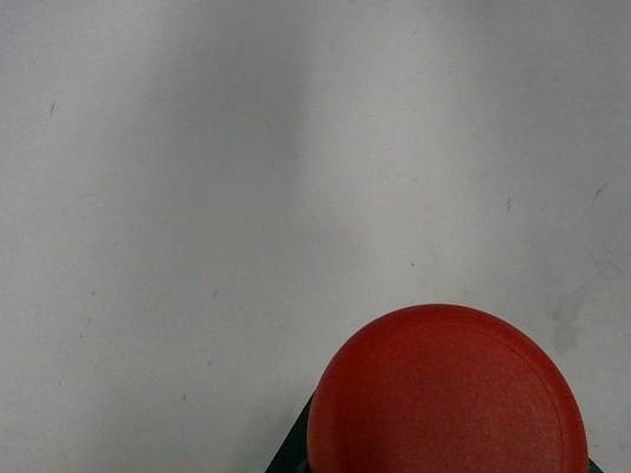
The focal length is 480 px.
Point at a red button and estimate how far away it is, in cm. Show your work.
Position in the image: (447, 431)
Opposite edges: (307, 428), (584, 428)
Apparent span = 584 − 307 = 277 px
True span ≈ 3.8 cm
Depth = focal length × true span / apparent span = 480 × 3.8 / 277 = 6.6 cm
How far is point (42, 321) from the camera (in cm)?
13.7
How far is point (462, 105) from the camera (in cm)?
16.8
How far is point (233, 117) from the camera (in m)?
0.16
